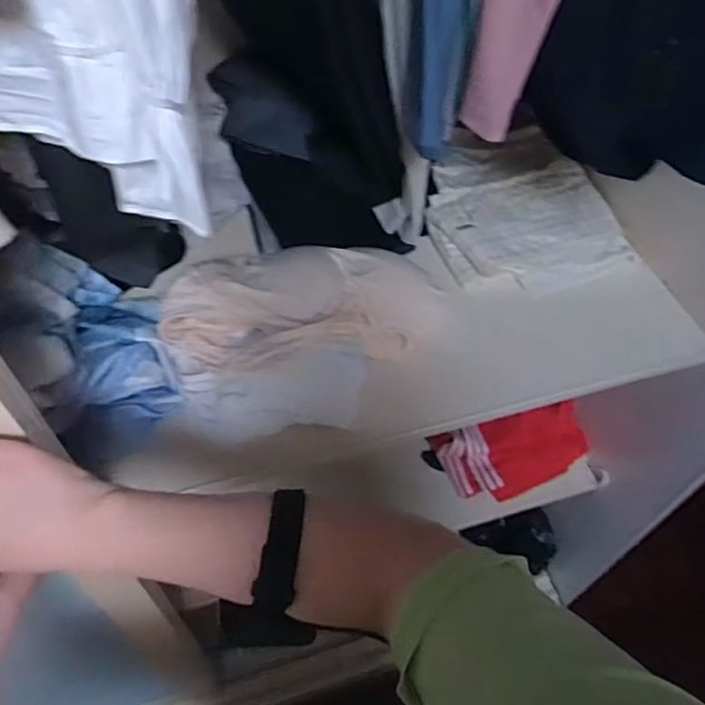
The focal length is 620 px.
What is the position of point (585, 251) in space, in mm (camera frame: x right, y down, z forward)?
(338, -147, 894)

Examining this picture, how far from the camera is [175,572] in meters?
0.396

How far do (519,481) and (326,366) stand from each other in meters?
0.625

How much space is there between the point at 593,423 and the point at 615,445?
0.224 ft

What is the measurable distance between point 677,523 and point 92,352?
116.0cm

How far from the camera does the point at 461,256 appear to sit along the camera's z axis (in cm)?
87.0

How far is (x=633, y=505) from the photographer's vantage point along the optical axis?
1.470 meters

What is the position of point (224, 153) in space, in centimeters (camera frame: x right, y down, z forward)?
(-19.0, -29.5, 91.6)

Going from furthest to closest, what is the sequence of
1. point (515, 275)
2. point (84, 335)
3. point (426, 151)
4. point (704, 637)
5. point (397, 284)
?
point (704, 637) → point (515, 275) → point (397, 284) → point (84, 335) → point (426, 151)

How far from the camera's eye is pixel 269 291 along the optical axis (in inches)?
28.18

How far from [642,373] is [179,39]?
90.2 cm

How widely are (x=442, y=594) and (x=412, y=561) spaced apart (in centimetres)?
2.9

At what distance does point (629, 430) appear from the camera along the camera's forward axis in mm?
1357

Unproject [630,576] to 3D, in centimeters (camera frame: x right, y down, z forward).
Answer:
(67.2, 54.0, 148.7)

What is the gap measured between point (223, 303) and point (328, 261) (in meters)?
0.150

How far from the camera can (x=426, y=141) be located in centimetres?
55.1

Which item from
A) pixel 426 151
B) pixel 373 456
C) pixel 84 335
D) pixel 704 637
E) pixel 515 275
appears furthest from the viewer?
pixel 704 637

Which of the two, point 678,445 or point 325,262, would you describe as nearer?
point 325,262

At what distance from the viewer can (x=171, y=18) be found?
33.3cm

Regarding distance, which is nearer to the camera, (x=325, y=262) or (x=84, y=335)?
(x=84, y=335)

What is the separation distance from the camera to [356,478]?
1245 mm

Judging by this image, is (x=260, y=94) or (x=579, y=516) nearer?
(x=260, y=94)

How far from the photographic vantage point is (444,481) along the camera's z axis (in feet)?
3.838
